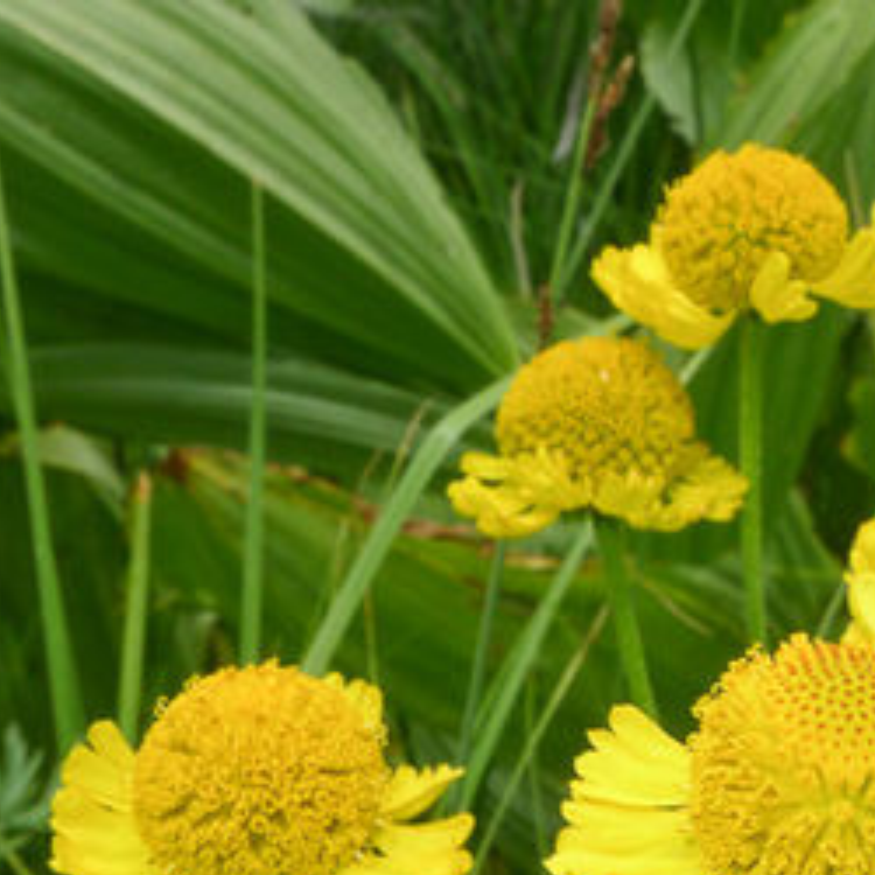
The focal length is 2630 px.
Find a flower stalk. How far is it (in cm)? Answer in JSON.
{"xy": [754, 484], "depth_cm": 20.3}
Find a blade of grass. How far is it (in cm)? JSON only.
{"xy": [26, 446], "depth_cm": 22.8}
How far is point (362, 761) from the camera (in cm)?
17.2
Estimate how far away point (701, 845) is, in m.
0.163
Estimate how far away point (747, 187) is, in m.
0.216
